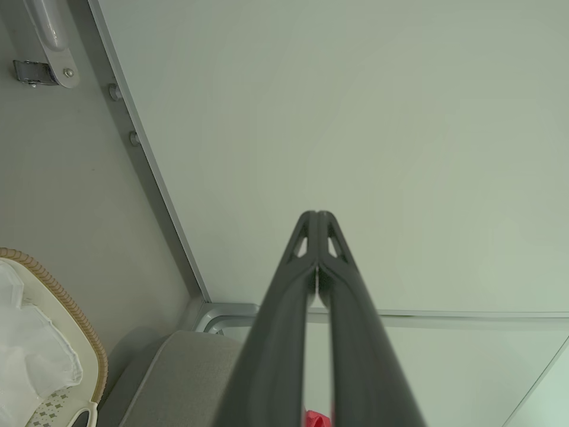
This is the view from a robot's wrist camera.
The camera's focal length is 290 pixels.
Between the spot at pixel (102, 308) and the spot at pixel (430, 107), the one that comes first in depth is the spot at pixel (430, 107).
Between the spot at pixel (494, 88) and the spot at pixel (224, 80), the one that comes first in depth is the spot at pixel (494, 88).
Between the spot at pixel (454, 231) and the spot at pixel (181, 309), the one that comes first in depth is the spot at pixel (454, 231).
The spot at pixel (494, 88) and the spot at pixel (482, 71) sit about 0.039 m from each other.
